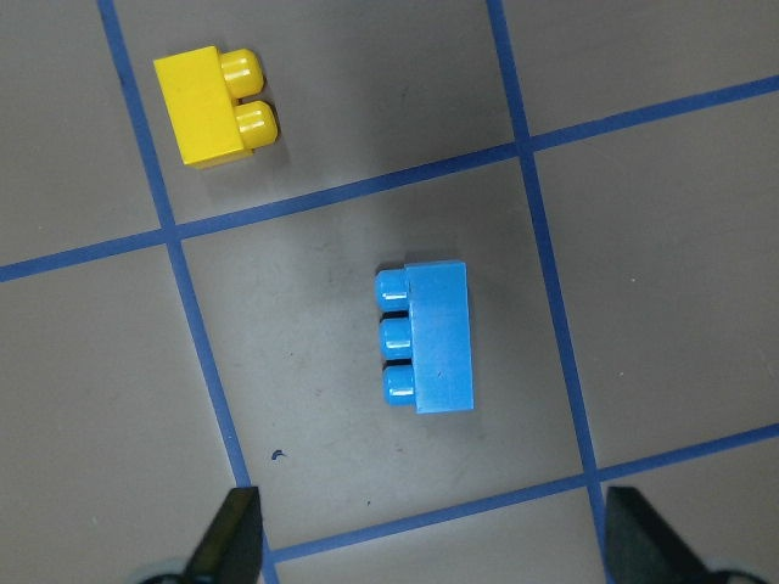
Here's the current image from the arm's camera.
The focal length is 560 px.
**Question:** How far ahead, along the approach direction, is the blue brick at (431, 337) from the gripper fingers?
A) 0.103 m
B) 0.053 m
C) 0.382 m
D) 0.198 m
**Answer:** D

